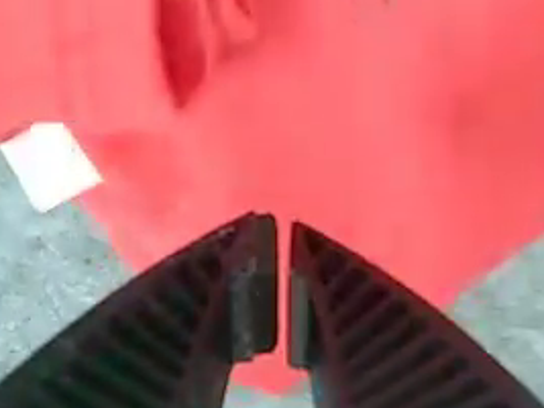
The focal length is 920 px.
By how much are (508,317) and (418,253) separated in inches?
1.19

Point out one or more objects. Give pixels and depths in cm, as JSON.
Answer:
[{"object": "red shirt", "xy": [487, 9], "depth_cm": 17.9}, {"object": "white tag", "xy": [49, 166], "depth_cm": 21.0}]

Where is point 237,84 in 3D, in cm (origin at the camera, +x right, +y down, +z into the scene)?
(-0.7, -2.5, 19.2)

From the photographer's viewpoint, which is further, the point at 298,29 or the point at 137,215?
the point at 137,215

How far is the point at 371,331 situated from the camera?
0.109 meters

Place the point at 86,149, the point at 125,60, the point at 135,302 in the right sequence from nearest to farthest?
the point at 135,302 → the point at 125,60 → the point at 86,149

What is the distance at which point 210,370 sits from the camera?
0.362 feet

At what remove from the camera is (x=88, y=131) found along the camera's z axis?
0.652 ft

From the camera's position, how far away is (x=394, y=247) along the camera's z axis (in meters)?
0.213

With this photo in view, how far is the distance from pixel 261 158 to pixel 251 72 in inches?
0.83

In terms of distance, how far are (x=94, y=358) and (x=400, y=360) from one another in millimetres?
33

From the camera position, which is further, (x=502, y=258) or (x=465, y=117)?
(x=502, y=258)

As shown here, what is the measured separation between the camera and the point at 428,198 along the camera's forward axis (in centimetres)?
20.5

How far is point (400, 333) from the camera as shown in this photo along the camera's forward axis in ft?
0.354

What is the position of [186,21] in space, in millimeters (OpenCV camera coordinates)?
(-17, -36, 179)

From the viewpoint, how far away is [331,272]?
0.404ft

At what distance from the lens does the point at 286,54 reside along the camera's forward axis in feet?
0.617

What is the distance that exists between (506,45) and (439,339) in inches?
3.73
